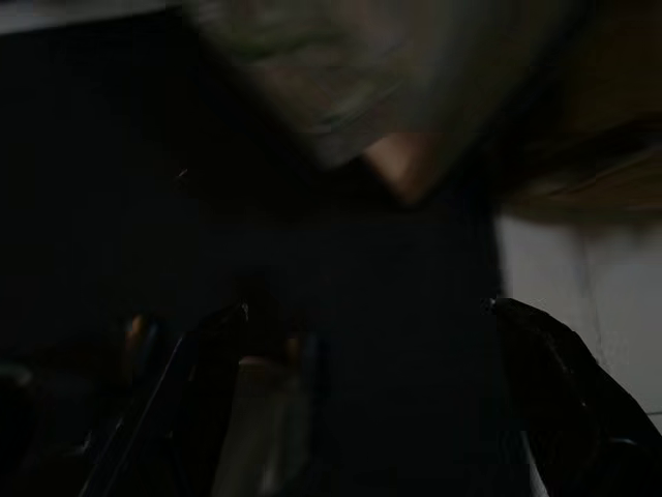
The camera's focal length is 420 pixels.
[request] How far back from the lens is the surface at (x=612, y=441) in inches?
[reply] around 2.5 inches
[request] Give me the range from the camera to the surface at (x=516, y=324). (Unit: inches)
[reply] around 3.7 inches
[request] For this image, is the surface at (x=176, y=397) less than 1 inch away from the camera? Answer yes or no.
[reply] no
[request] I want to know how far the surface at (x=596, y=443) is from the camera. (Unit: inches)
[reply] around 2.6 inches
